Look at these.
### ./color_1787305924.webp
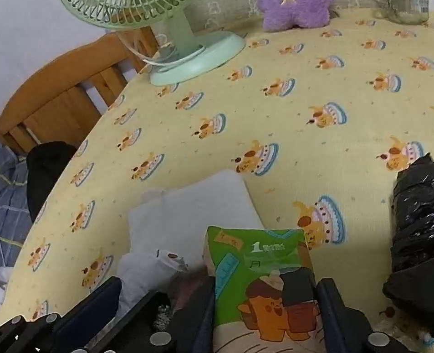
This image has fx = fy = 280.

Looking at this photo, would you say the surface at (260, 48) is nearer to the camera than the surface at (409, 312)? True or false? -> False
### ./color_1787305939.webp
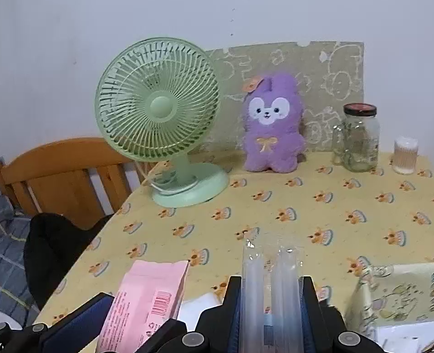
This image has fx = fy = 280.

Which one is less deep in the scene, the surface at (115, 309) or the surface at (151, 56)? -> The surface at (115, 309)
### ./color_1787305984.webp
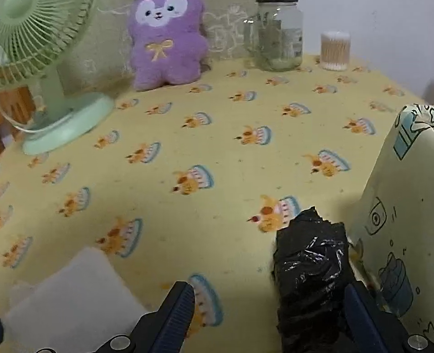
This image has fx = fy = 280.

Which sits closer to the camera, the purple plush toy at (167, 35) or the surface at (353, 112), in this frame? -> The surface at (353, 112)
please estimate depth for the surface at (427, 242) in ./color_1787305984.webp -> Approx. 7.8 centimetres
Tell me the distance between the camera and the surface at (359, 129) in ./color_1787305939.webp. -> Approx. 51.7 centimetres
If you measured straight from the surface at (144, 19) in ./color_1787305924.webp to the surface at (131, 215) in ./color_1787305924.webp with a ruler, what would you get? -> Approx. 27.5 centimetres
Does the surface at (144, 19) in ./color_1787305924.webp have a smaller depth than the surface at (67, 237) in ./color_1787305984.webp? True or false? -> False
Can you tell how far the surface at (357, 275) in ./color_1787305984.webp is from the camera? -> Approx. 14.1 centimetres
